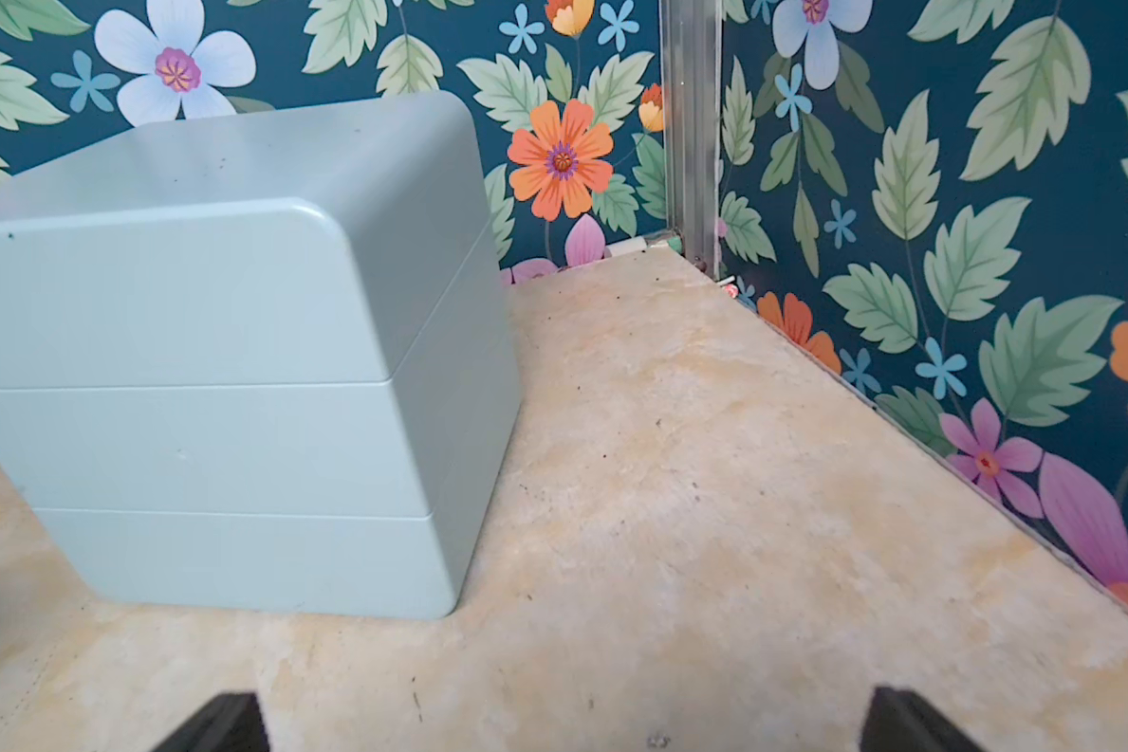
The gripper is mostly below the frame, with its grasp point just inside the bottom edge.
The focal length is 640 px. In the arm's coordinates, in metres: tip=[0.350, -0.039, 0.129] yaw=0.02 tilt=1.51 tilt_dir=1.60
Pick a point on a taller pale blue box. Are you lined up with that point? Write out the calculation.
Taller pale blue box: at (217, 359)
Where the gripper would land if lowered straight down: below the image
Error right in the image ≈ -0.100 m
Error up in the image ≈ 0.117 m
Image right, in the arm's axes = (cos(yaw), sin(yaw)) = (cos(0.02), sin(0.02)) = (1.000, 0.020)
Image up, in the arm's axes = (-sin(yaw), cos(yaw)) = (-0.020, 1.000)
Move = error right × image right + error up × image up = -0.100 × (1.000, 0.020) + 0.117 × (-0.020, 1.000) = (-0.102, 0.115) m
Goal = tip + move = (0.350, -0.039) + (-0.102, 0.115) = (0.248, 0.076) m
Distance to move = √((-0.102)² + 0.115²) = 0.154 m
Lined up (within 0.02 m)? 0.154 ≥ 0.02, so no
